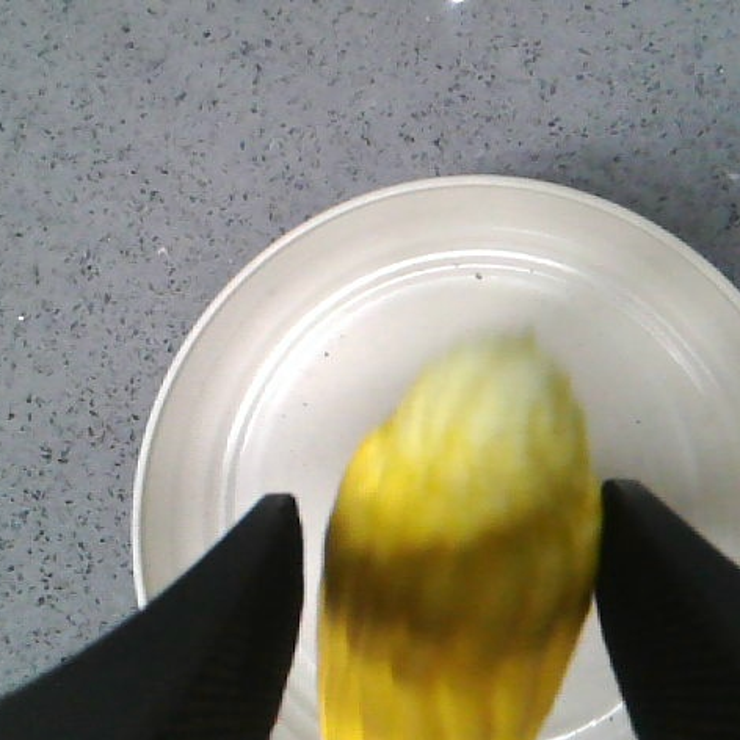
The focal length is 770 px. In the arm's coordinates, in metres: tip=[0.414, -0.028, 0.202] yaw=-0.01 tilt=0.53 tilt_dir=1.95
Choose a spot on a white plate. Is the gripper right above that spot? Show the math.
White plate: pixel (306, 348)
Spot straight below the gripper: (449, 535)
Gap right in the image: about -0.066 m
Gap up in the image: about 0.040 m
Image right, in the arm's axes = (cos(yaw), sin(yaw)) = (cos(-0.01), sin(-0.01)) = (1.000, -0.010)
Image up, in the arm's axes = (-sin(yaw), cos(yaw)) = (0.010, 1.000)
Move = gap right * image right + gap up * image up = -0.066 * (1.000, -0.010) + 0.040 * (0.010, 1.000) = (-0.066, 0.041) m
Target = tip + move = (0.414, -0.028) + (-0.066, 0.041) = (0.348, 0.013) m
Length of the move = sqrt((-0.066)^2 + 0.041^2) = 0.078 m
Lined up (within 0.02 m)? 0.078 >= 0.02, so no
